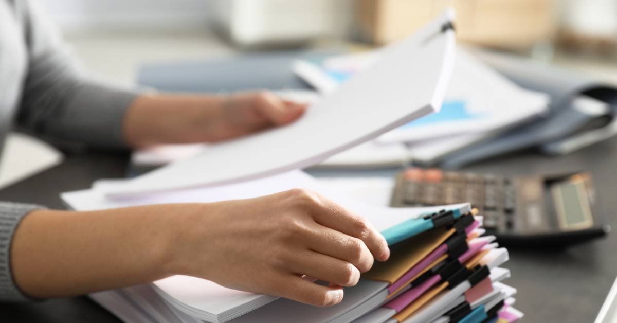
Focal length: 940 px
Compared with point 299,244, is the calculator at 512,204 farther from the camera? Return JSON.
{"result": true}
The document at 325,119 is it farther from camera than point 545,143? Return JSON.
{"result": false}
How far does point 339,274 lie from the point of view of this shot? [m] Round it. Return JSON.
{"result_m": 0.57}
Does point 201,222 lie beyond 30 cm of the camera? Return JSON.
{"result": true}
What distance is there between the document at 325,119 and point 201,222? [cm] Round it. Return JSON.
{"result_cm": 18}
